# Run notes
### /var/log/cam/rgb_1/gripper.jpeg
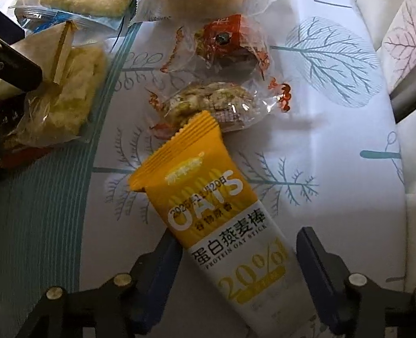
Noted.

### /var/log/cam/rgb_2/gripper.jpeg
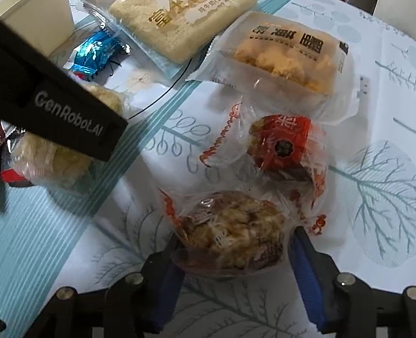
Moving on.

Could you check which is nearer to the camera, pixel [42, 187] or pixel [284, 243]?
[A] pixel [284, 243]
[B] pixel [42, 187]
[A] pixel [284, 243]
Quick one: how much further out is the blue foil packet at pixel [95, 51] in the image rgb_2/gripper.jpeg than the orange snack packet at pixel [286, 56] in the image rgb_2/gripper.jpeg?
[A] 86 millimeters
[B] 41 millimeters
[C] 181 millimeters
[B] 41 millimeters
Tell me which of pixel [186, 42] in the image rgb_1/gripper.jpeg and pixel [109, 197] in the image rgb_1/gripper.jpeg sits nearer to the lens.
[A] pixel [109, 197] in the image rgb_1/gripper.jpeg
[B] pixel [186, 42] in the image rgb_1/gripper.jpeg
[A] pixel [109, 197] in the image rgb_1/gripper.jpeg
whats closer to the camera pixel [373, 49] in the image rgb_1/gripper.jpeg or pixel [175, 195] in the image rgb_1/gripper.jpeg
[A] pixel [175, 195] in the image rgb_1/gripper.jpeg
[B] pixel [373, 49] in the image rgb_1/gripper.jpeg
[A] pixel [175, 195] in the image rgb_1/gripper.jpeg
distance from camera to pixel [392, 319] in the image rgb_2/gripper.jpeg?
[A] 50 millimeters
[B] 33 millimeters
[A] 50 millimeters
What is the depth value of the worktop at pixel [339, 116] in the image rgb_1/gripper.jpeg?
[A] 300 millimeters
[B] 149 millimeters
[B] 149 millimeters
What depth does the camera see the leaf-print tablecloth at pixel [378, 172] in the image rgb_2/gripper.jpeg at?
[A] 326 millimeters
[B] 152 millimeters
[B] 152 millimeters
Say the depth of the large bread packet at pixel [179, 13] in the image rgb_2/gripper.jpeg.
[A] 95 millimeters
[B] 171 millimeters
[B] 171 millimeters
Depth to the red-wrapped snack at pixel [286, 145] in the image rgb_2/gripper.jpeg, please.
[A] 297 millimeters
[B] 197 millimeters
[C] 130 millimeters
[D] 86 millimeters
[C] 130 millimeters
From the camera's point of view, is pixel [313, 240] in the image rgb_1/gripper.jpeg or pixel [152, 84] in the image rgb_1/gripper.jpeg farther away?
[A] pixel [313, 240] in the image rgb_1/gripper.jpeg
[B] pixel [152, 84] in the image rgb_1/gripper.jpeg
[B] pixel [152, 84] in the image rgb_1/gripper.jpeg
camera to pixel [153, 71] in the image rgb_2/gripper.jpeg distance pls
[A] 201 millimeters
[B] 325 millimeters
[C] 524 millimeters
[A] 201 millimeters
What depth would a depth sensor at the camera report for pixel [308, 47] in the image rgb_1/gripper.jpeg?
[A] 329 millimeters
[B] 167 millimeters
[B] 167 millimeters
